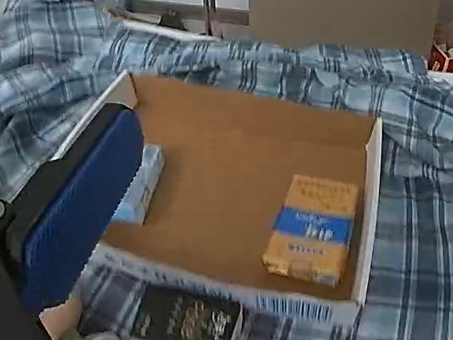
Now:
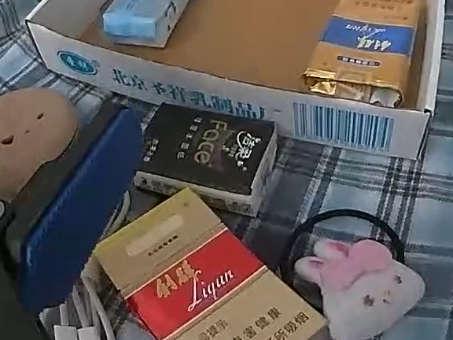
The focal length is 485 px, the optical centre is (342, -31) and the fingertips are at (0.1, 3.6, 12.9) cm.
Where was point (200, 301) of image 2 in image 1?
out of view
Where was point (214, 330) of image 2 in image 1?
out of view
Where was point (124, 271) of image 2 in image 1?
out of view
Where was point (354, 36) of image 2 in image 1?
[302, 225]
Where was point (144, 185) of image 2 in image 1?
out of view
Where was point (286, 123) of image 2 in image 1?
[249, 303]
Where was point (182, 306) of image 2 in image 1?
out of view
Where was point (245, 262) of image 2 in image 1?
out of view
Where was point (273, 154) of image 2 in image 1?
[240, 325]
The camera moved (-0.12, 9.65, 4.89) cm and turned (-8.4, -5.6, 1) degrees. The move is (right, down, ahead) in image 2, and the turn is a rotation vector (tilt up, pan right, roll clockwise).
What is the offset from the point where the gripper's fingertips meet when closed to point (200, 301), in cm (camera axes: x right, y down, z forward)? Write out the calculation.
Match in image 1: out of view, so can't triangulate
Estimated depth ≈ 14.6 cm
Right of the camera ≈ -5.4 cm
Down from the camera ≈ 12.6 cm
Offset = (right, down, depth) - fingertips = (-5.4, 12.6, 14.6) - (0.1, 3.6, 12.9) = (-5.5, 9.0, 1.7) cm
Is that point where the fingertips would close? no
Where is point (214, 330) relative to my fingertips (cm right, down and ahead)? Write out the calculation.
Match in image 1: out of view, so can't triangulate
Estimated depth ≈ 13.7 cm
Right of the camera ≈ -4.7 cm
Down from the camera ≈ 13.3 cm
Offset = (right, down, depth) - fingertips = (-4.7, 13.3, 13.7) - (0.1, 3.6, 12.9) = (-4.8, 9.7, 0.8) cm
Is that point where the fingertips would close? no
